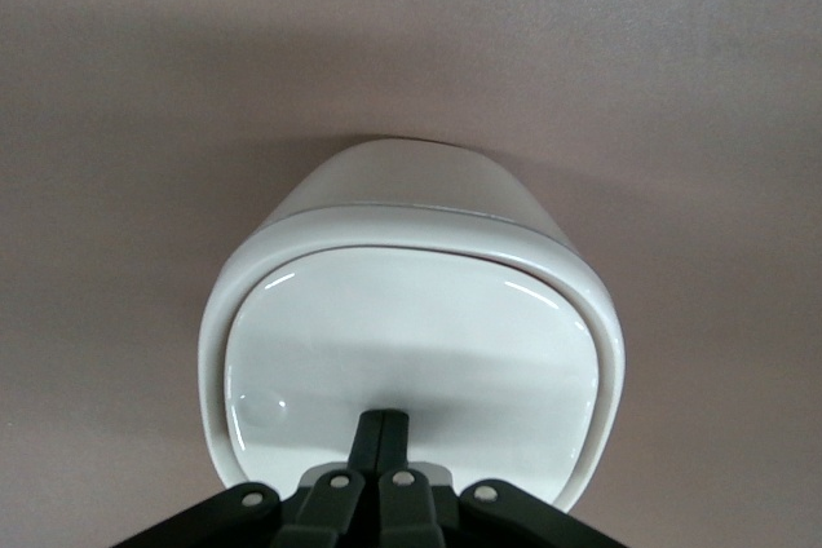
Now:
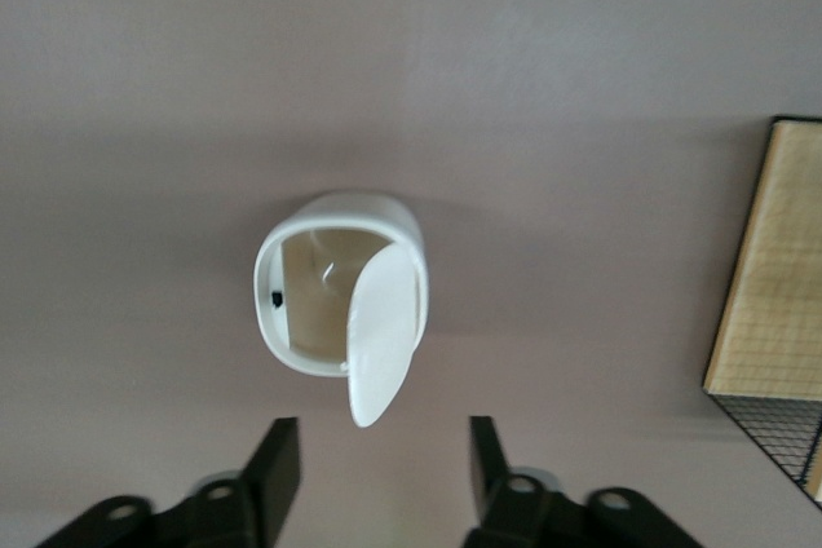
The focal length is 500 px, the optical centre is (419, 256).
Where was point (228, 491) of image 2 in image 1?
on the gripper
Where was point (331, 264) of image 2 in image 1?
hidden
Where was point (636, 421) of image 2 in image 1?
[795, 539]
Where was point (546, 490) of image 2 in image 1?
on the gripper
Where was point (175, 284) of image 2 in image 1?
[67, 283]
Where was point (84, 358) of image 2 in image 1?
out of view
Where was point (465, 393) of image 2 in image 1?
hidden
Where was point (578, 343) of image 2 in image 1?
[744, 429]
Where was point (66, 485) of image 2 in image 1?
out of view
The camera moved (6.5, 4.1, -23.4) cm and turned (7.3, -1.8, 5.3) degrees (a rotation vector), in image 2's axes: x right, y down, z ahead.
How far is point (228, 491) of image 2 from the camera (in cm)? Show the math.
In image 1: it moves with the camera, so can't triangulate
Depth ≈ 10.6 cm
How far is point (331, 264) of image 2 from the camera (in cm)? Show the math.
In image 1: hidden, so can't triangulate
Depth ≈ 48.3 cm
